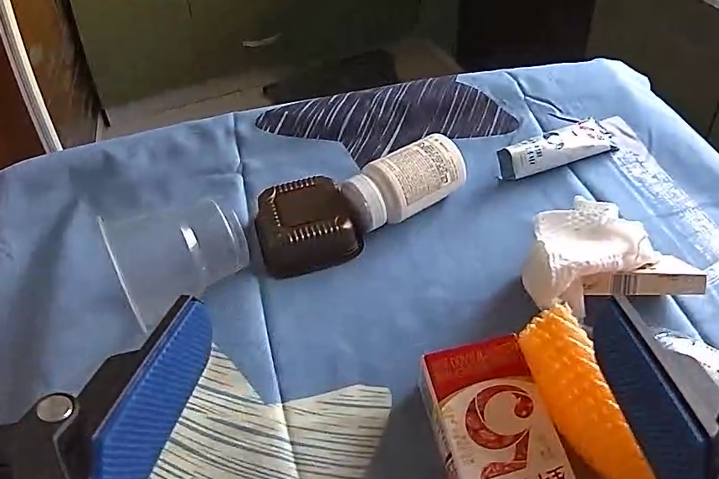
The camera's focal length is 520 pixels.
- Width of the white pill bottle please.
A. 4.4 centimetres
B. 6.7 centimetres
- A
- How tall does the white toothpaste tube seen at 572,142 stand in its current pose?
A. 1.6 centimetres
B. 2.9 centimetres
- B
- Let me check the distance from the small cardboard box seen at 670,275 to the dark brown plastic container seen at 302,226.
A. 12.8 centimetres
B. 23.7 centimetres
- B
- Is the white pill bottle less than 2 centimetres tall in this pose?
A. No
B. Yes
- A
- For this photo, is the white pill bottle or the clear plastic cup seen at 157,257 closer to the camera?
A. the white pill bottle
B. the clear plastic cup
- B
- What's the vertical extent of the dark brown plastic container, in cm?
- 2.9 centimetres
